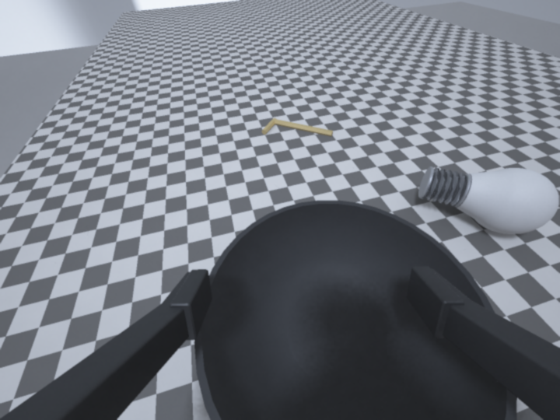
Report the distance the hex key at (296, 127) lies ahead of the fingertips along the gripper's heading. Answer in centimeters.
21.1 centimeters in the pointing direction.
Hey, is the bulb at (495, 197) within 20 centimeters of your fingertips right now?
yes
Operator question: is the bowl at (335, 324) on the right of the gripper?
yes
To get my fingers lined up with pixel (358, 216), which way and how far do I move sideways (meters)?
That's 0.035 meters to the right.
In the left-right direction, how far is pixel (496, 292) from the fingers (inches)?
4.9 inches to the right, roughly.
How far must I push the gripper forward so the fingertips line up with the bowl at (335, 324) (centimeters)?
About 2.2 centimeters, forward only.
